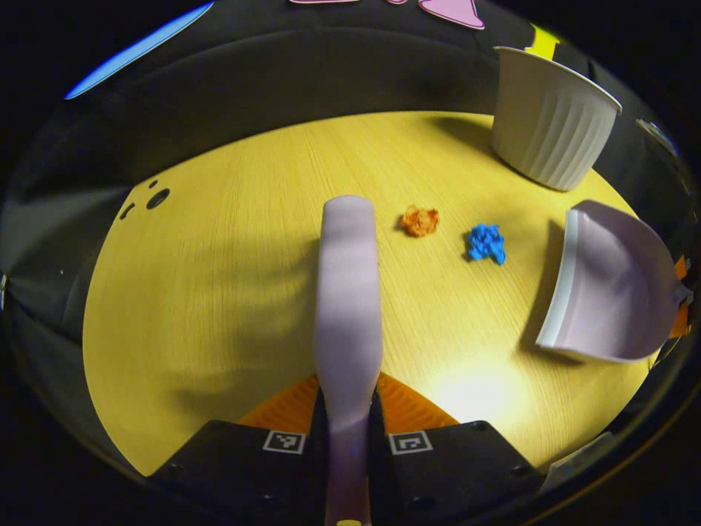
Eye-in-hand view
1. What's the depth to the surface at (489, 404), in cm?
13.6
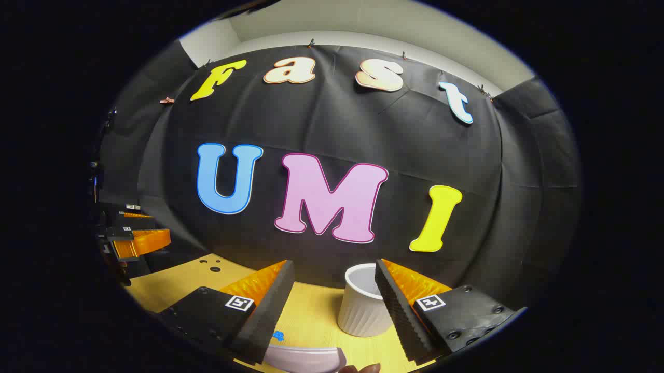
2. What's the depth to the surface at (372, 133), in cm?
49.8
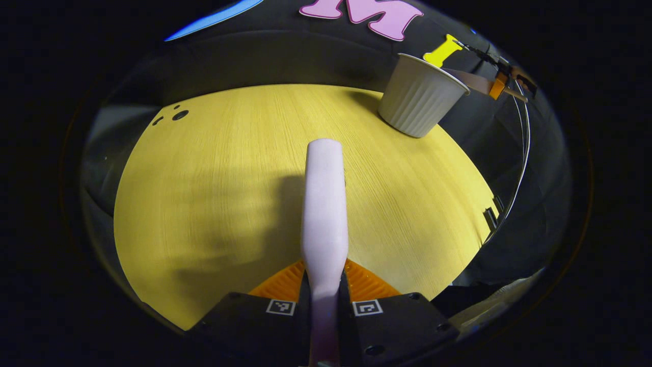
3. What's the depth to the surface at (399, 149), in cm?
32.0
